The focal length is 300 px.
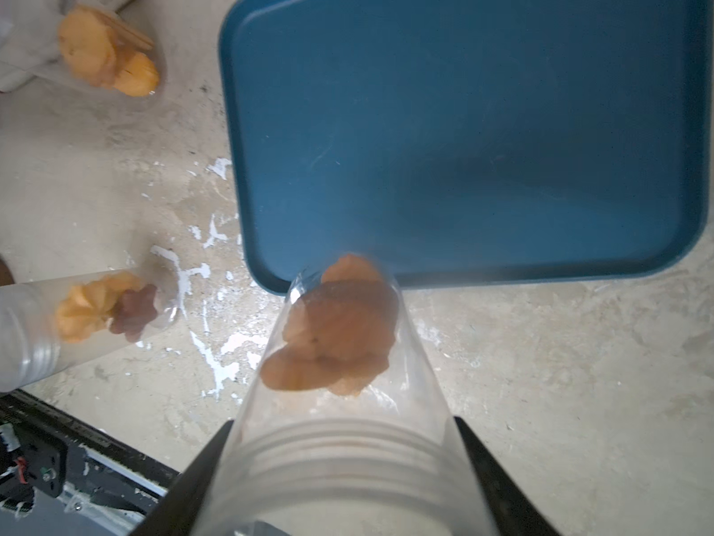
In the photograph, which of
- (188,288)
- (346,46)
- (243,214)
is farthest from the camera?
(188,288)

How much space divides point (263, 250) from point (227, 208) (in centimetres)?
5.0

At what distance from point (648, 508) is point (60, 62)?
1.695ft

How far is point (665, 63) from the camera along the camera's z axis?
0.619ft

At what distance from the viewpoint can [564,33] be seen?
197mm

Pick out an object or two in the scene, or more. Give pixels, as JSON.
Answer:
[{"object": "clear jar", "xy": [342, 370]}, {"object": "cookies", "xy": [338, 334]}]

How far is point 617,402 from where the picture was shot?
22.2 centimetres

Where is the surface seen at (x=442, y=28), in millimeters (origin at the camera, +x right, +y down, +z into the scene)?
(58, -153, 210)

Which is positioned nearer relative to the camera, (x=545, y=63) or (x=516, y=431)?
(x=545, y=63)

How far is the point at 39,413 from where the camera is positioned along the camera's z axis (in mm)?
364

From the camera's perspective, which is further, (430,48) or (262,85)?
(262,85)

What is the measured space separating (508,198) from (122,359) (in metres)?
0.404

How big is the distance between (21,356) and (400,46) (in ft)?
1.037

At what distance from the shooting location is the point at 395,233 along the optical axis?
0.769 ft

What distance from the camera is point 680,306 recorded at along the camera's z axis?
20.8cm

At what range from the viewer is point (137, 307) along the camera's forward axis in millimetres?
255

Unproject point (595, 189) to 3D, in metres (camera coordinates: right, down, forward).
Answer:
(0.152, -0.047, 0.204)

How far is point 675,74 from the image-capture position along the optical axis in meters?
0.188
